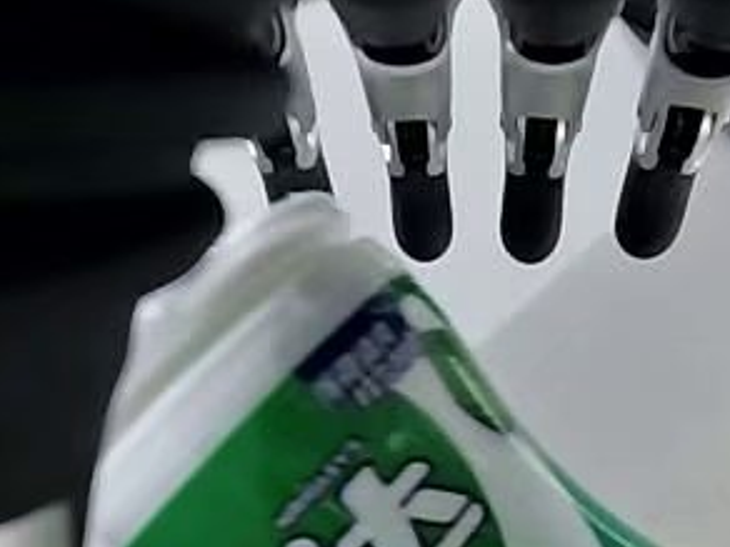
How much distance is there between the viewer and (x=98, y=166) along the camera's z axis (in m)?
0.057

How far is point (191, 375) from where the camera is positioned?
0.351 ft

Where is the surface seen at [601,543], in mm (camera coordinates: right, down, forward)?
(36, 41, 113)

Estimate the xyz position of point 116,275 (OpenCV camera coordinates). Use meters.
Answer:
(-0.017, 0.000, 0.059)

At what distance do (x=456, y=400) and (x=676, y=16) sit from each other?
0.204 ft

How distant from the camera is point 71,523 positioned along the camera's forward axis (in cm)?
6.6

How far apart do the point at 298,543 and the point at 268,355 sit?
0.085ft

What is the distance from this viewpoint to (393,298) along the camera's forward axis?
4.47 inches

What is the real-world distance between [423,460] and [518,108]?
0.079 m

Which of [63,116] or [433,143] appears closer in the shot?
[63,116]

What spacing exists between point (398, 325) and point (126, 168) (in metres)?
0.059

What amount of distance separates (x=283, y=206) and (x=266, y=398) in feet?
0.097

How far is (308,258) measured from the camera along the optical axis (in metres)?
0.113

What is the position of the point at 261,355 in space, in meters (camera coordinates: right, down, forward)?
(-0.014, 0.011, 0.107)

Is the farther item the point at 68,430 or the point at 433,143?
the point at 433,143

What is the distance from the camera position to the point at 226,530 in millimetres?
106

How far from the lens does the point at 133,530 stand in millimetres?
105

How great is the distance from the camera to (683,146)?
5.77 inches

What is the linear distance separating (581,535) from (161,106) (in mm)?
88

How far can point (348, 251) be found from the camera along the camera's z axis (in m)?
0.116
